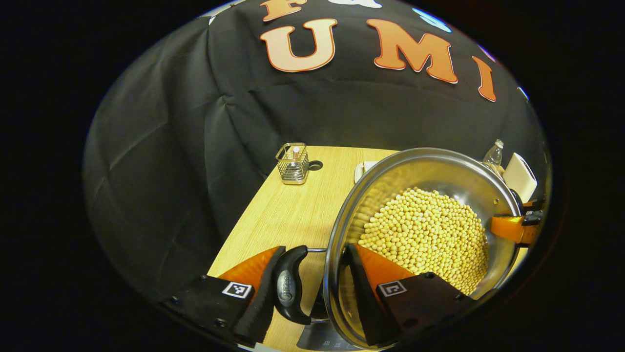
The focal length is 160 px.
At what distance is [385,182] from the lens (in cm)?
17.2

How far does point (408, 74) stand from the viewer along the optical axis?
0.353 m

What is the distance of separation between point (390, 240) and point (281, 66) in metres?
0.681

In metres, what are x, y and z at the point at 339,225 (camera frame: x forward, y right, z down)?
(0.118, 0.018, 0.041)

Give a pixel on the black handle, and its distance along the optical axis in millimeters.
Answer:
(286, 286), 81 millimeters

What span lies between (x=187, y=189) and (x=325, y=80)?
69.3cm

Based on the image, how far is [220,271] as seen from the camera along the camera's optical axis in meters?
0.233

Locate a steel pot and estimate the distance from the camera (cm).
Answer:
[429,168], 17.6 cm

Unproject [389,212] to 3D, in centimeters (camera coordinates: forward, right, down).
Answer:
(18.2, 9.4, 4.8)

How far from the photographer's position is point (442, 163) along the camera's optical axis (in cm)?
16.5

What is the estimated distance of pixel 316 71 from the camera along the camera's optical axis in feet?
1.466

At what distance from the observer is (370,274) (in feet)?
0.271

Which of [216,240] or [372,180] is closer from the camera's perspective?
[372,180]

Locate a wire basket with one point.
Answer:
(293, 163)

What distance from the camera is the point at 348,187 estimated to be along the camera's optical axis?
0.423 meters

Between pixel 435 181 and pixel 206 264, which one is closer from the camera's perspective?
pixel 435 181

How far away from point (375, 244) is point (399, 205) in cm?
6.9

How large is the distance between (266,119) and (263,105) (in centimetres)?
7.9

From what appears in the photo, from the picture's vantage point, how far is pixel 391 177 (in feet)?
0.571

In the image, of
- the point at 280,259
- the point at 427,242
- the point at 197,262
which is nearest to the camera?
the point at 280,259
